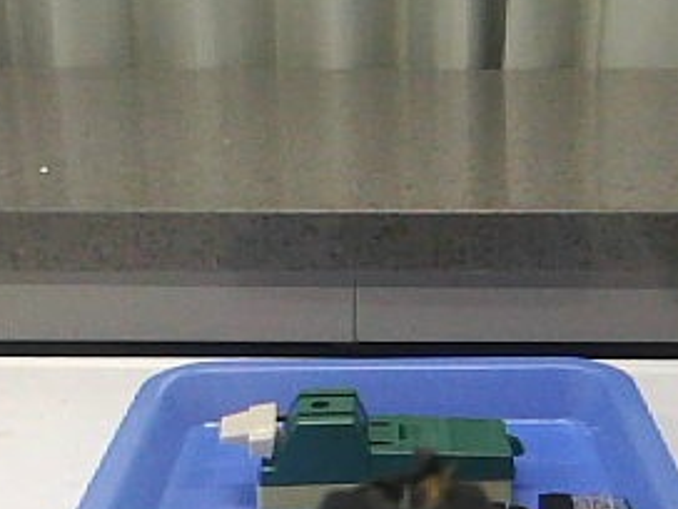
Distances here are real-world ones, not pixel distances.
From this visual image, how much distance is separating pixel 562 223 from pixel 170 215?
23.7 cm

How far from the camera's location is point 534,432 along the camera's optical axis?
644mm

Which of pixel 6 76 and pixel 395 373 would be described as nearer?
pixel 395 373

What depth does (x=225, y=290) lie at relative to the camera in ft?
2.504

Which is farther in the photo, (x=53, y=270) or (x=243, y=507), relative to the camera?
(x=53, y=270)

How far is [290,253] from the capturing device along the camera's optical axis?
75.0cm

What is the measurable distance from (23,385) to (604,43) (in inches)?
30.27

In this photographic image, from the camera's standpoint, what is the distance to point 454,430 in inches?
22.92

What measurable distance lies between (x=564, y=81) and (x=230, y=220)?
0.561m

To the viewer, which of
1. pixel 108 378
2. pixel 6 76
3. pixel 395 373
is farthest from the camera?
pixel 6 76

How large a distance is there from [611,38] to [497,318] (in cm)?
60.0

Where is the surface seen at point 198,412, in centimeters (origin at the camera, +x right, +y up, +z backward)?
(-7.5, -8.5, -65.7)

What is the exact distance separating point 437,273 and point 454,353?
0.055 metres

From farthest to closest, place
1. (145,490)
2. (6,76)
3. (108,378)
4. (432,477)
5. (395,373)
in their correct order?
(6,76) → (108,378) → (395,373) → (145,490) → (432,477)

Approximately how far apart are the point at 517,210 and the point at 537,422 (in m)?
0.141

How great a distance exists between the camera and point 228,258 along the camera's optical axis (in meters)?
0.754

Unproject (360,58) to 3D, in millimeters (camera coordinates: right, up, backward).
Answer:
(23, 208, -1303)

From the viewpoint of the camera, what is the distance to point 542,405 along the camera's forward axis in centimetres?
65.8

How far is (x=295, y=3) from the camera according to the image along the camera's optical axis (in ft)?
4.298

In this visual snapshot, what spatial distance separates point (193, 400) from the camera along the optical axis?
65.7 cm

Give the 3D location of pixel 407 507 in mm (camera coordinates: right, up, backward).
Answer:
(7, -24, -117)

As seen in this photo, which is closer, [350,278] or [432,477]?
[432,477]

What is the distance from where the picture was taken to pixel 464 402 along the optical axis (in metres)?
0.661
